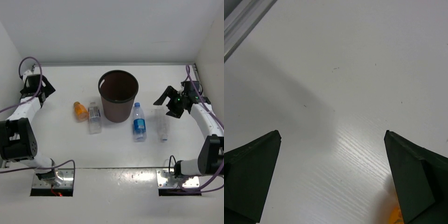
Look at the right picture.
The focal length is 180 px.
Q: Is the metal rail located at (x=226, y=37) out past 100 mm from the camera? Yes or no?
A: Yes
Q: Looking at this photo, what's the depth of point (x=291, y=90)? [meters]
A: Approximately 0.262 m.
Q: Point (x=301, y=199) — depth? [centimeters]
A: The depth is 26.2 cm.
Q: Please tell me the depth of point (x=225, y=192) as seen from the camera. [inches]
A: Somewhere near 3.2 in.
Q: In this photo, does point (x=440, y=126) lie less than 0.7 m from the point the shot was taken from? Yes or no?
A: Yes
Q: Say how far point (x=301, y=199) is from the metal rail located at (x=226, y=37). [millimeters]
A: ~252 mm
